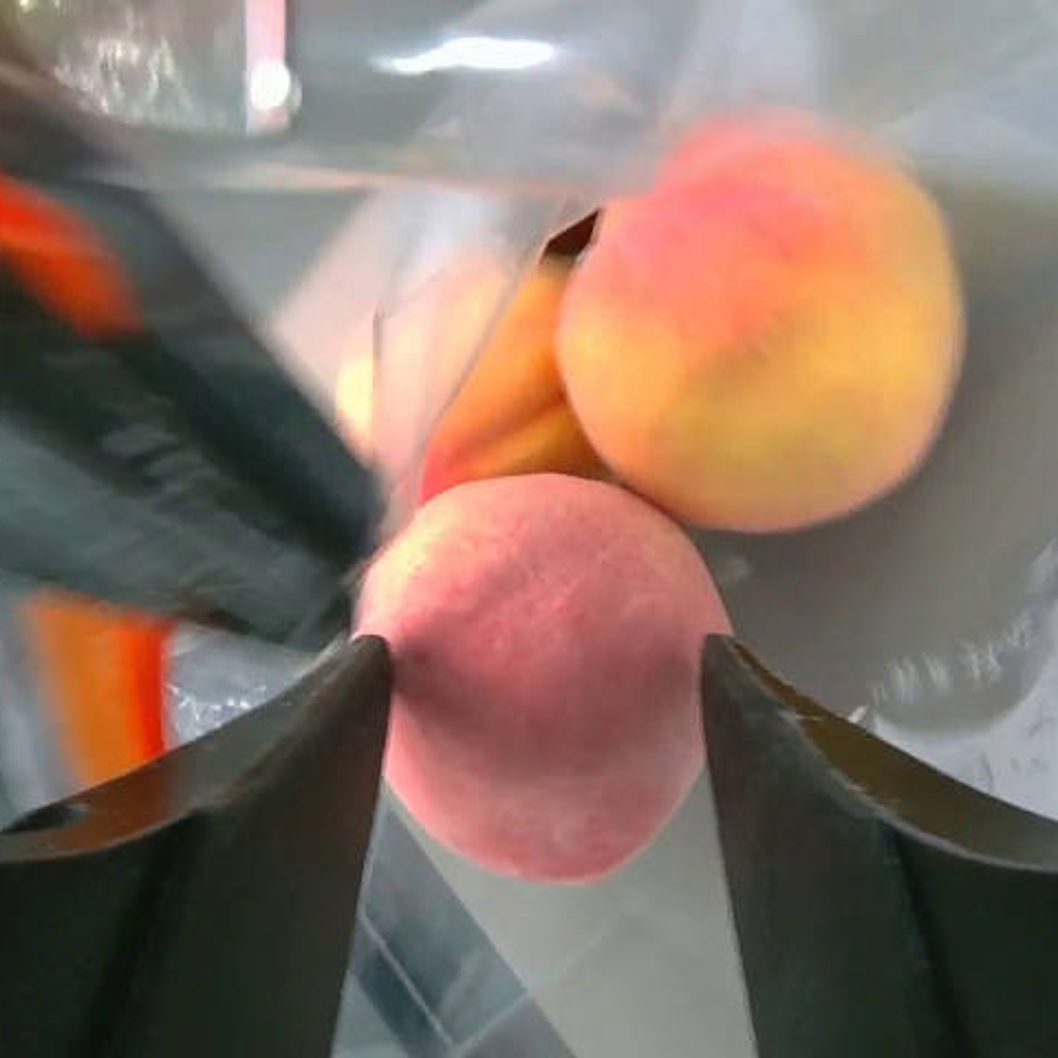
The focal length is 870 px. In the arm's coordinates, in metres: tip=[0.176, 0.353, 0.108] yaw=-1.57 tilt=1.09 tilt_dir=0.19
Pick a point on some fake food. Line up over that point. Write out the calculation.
Fake food: at (765, 331)
Spot straight below the gripper: (544, 653)
Gap right in the image ~ 0.039 m
Gap up in the image ~ 0.054 m
Image right, in the arm's axes = (cos(yaw), sin(yaw)) = (cos(-1.57), sin(-1.57)) = (0.001, -1.000)
Image up, in the arm's axes = (-sin(yaw), cos(yaw)) = (1.000, 0.001)
Move = gap right * image right + gap up * image up = 0.039 * (0.001, -1.000) + 0.054 * (1.000, 0.001) = (0.054, -0.039) m
Target = tip + move = (0.176, 0.353) + (0.054, -0.039) = (0.230, 0.314) m
Distance to move = sqrt(0.054**2 + (-0.039)**2) = 0.067 m
Lined up to begin with (within 0.02 m)? 0.067 >= 0.02, so no
